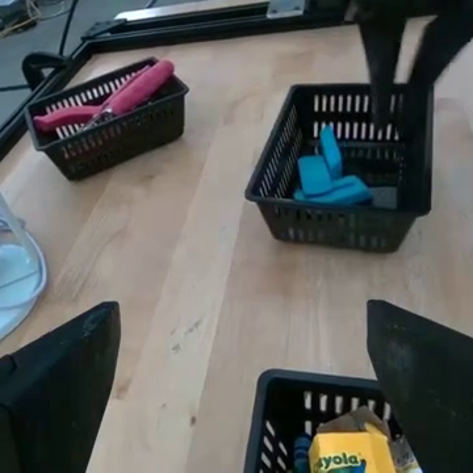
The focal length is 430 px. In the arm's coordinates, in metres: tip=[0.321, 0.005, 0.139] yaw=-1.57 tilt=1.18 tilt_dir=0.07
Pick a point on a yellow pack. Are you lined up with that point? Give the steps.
Yellow pack: pixel (347, 452)
Where the gripper would land if lowered vertically: (266, 459)
Gap right in the image ≈ 0.034 m
Gap up in the image ≈ 0.001 m
Image right, in the arm's axes = (cos(yaw), sin(yaw)) = (cos(-1.57), sin(-1.57)) = (0.001, -1.000)
Image up, in the arm's axes = (-sin(yaw), cos(yaw)) = (1.000, 0.001)
Move = gap right * image right + gap up * image up = 0.034 * (0.001, -1.000) + 0.001 * (1.000, 0.001) = (0.001, -0.034) m
Target = tip + move = (0.321, 0.005) + (0.001, -0.034) = (0.322, -0.029) m
Length of the move = sqrt(0.001^2 + (-0.034)^2) = 0.034 m
Lined up (within 0.02 m)? 0.034 >= 0.02, so no
